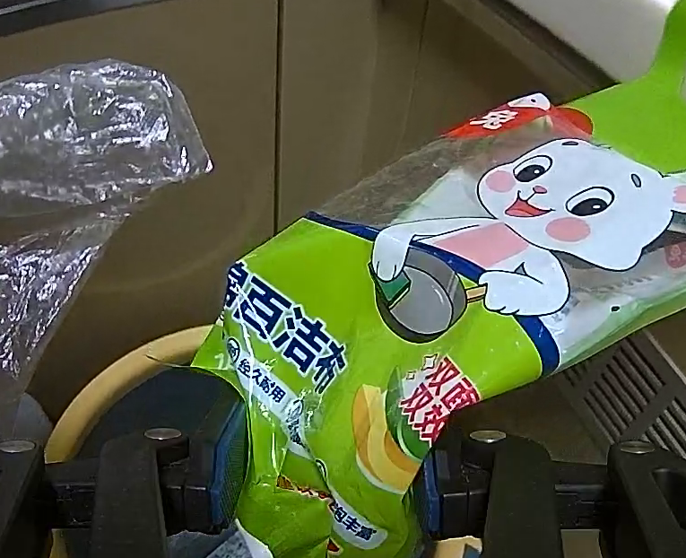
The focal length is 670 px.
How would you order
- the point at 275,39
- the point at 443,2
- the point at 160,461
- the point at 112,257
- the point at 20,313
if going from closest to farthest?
the point at 160,461
the point at 20,313
the point at 443,2
the point at 275,39
the point at 112,257

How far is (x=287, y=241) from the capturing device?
142mm

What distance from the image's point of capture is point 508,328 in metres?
0.11

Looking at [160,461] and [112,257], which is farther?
[112,257]

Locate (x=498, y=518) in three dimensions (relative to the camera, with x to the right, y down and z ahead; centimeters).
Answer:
(1.9, 2.9, 7.5)

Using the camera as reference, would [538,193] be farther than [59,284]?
No

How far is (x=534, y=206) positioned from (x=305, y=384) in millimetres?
58

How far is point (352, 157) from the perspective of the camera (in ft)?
1.57

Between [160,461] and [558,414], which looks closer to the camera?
[160,461]

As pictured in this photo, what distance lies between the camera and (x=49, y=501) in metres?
0.09

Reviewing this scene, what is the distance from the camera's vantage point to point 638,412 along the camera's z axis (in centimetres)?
28.9

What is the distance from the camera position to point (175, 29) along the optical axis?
0.34 meters

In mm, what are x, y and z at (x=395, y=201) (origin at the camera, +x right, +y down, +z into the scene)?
(11, -16, 141)

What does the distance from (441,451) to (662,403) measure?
215 mm

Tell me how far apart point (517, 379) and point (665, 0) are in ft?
0.53

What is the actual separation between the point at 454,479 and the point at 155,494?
0.04 m

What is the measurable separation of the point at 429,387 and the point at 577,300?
0.03m

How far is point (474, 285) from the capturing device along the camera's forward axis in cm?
11.8

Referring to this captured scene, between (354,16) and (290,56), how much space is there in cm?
4.6

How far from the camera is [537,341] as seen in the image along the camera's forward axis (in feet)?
0.36

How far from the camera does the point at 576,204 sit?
0.13 meters

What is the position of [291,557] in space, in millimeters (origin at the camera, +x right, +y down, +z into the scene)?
(-10, 55, 125)

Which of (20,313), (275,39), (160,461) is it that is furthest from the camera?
(275,39)
